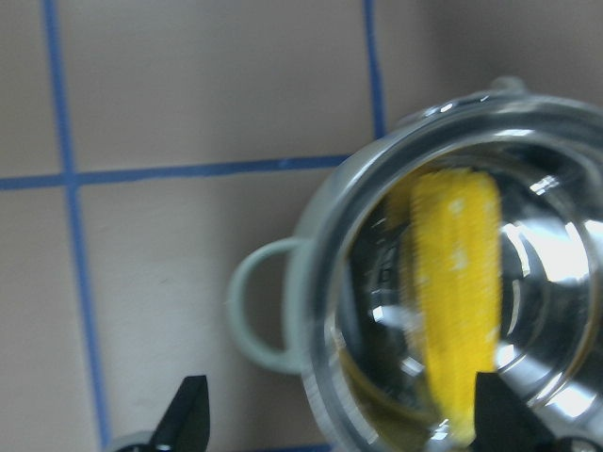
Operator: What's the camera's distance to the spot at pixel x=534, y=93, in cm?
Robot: It's 34 centimetres away.
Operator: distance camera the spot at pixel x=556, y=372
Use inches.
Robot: 14 inches.
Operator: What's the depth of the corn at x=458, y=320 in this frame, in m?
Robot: It's about 0.31 metres away.
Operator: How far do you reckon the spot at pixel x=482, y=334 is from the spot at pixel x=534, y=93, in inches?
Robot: Straight line: 8 inches.
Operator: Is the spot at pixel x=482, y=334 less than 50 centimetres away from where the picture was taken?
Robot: Yes
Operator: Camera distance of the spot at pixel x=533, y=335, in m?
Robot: I'd say 0.36 metres.
